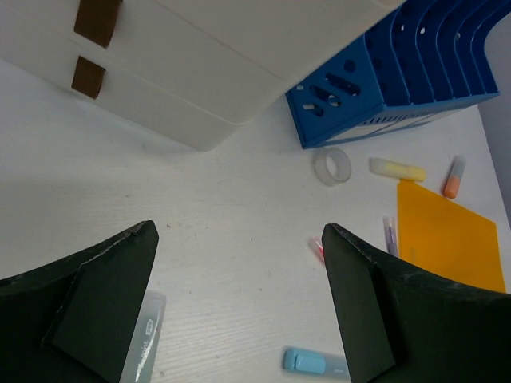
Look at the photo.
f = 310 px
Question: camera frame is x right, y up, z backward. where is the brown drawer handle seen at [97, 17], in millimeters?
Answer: (-90, 105, -184)

